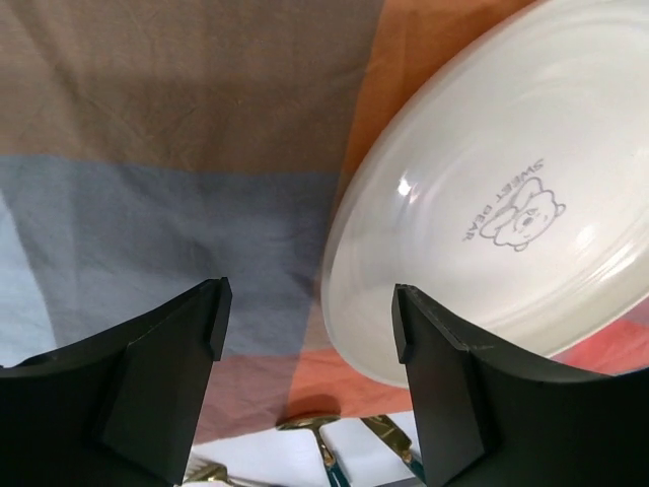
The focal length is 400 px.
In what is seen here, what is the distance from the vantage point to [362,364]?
187 millimetres

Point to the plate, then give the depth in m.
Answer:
(507, 203), 0.170 m

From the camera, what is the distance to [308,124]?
0.403 feet

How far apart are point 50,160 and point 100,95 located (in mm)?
25

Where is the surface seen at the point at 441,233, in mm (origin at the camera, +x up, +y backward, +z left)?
(6, -171, -50)

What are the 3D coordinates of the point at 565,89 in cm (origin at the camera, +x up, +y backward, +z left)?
(5.5, -13.8, -8.4)

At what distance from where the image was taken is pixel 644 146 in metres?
0.17

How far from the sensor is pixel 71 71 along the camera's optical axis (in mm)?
98

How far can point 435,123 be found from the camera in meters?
0.13

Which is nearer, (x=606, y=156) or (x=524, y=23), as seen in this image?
(x=524, y=23)

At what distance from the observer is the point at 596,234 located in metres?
0.20

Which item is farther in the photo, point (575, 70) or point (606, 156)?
point (606, 156)

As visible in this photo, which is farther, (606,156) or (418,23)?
(606,156)

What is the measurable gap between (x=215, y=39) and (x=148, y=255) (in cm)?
7.6

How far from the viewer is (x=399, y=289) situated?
5.90 inches

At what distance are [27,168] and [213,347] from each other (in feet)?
0.25

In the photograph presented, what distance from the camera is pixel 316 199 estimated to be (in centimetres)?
14.3

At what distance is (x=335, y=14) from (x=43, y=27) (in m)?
0.07
